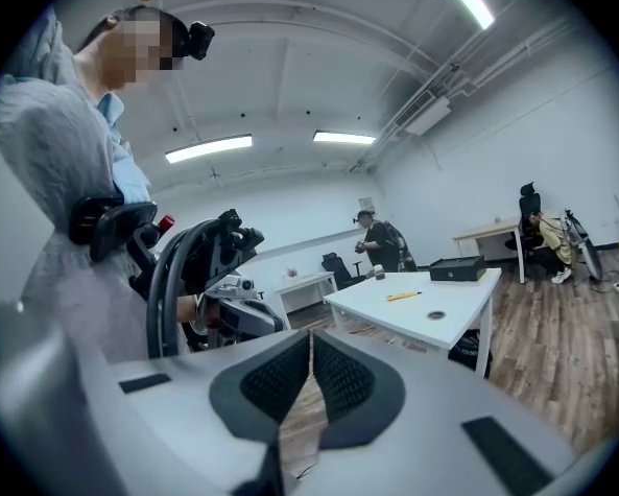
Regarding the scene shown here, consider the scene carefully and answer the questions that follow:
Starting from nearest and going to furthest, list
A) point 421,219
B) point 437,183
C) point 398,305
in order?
point 398,305, point 437,183, point 421,219

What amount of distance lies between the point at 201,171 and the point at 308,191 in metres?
2.16

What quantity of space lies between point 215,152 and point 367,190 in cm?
341.4

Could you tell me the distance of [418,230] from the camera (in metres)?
3.14

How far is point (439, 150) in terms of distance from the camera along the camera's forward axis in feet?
7.14

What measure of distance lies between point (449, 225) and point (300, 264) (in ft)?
9.94

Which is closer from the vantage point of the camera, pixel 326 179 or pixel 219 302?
pixel 219 302

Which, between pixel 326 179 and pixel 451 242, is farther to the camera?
pixel 326 179

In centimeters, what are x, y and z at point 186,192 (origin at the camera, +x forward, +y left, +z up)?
(265.3, 249.8, 113.9)

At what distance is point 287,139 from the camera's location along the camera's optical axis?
247.9 cm

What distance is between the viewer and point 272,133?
7.451ft

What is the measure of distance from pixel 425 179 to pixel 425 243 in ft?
4.51

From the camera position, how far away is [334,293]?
107.2cm

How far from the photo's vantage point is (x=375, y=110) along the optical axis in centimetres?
223.1

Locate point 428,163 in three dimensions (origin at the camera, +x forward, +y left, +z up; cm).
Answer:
(248.9, -234.6, 168.5)

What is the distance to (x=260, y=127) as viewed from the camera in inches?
82.87

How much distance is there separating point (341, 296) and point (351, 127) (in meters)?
3.07

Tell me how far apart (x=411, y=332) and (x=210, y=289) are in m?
0.53

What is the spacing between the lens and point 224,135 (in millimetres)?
1992

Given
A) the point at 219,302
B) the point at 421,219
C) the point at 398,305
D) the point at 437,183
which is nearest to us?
the point at 219,302

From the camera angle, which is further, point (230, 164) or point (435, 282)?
point (230, 164)

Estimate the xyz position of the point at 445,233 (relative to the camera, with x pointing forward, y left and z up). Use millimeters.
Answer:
(2552, -2667, 302)

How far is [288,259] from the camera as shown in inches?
120.27
